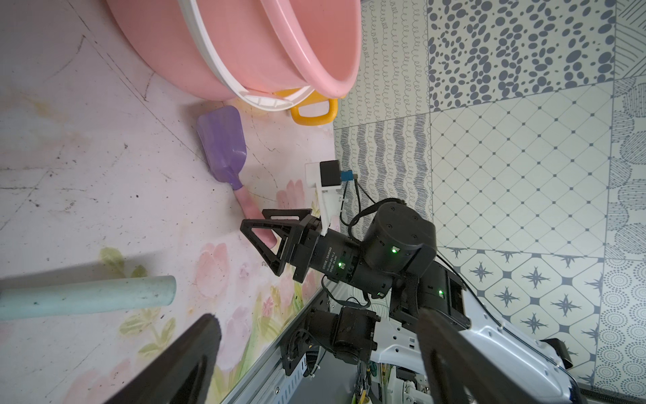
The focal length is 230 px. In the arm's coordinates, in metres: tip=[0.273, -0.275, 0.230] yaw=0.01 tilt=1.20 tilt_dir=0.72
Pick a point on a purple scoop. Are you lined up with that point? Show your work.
Purple scoop: pixel (220, 133)
Spot straight below the gripper: (110, 286)
Error right in the image ≈ 0.083 m
Error up in the image ≈ 0.151 m
Image right, in the arm's axes = (cos(yaw), sin(yaw)) = (cos(0.01), sin(0.01)) = (1.000, 0.010)
Image up, in the arm's axes = (-sin(yaw), cos(yaw)) = (-0.010, 1.000)
Move = error right × image right + error up × image up = 0.083 × (1.000, 0.010) + 0.151 × (-0.010, 1.000) = (0.081, 0.152) m
Target = tip + move = (0.273, -0.275) + (0.081, 0.152) = (0.354, -0.123) m
Length of the move = √(0.081² + 0.152²) = 0.172 m
Lined up (within 0.02 m)? 0.172 ≥ 0.02, so no
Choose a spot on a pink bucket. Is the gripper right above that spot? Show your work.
Pink bucket: pixel (283, 44)
Spot straight below the gripper: (110, 286)
Error right in the image ≈ 0.010 m
Error up in the image ≈ 0.148 m
Image right, in the arm's axes = (cos(yaw), sin(yaw)) = (cos(0.01), sin(0.01)) = (1.000, 0.010)
Image up, in the arm's axes = (-sin(yaw), cos(yaw)) = (-0.010, 1.000)
Move = error right × image right + error up × image up = 0.010 × (1.000, 0.010) + 0.148 × (-0.010, 1.000) = (0.009, 0.148) m
Target = tip + move = (0.273, -0.275) + (0.009, 0.148) = (0.282, -0.127) m
Length of the move = √(0.009² + 0.148²) = 0.148 m
Lined up (within 0.02 m)? 0.148 ≥ 0.02, so no
